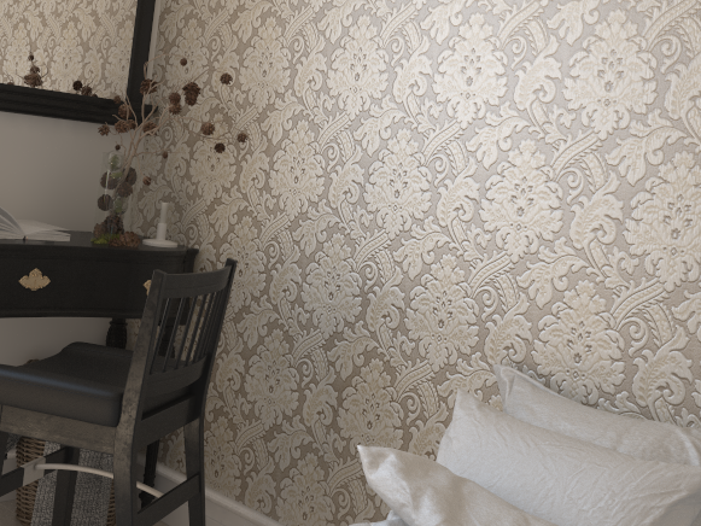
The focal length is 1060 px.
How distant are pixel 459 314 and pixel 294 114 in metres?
0.78

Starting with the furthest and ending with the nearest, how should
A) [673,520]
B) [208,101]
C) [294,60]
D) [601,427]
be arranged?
1. [208,101]
2. [294,60]
3. [601,427]
4. [673,520]

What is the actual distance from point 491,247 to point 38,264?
3.92 feet

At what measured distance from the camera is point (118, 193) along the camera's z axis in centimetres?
306

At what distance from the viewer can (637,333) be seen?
2204mm

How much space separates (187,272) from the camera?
3.19 meters

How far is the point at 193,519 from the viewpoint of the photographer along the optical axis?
271cm

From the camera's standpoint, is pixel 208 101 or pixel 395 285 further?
pixel 208 101

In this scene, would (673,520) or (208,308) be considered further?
(208,308)

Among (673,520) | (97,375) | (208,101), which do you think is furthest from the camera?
(208,101)

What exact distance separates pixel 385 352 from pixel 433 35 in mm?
791

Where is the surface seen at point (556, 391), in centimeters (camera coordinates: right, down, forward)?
(44, 27, 233)

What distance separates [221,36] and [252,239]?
0.63 m

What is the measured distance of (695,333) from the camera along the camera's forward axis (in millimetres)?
2121

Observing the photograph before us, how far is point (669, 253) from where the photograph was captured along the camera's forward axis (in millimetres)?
2157

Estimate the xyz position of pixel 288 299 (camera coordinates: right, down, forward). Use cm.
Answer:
(-17, 10, 292)

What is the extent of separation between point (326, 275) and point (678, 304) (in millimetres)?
983

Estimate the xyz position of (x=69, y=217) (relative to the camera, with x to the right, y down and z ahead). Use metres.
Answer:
(-0.87, -0.14, 3.26)

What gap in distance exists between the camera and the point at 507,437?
6.75 ft

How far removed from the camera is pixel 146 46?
10.9 ft

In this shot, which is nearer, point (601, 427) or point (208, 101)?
point (601, 427)

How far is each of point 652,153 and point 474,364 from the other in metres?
0.64

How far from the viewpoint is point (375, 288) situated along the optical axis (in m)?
2.70
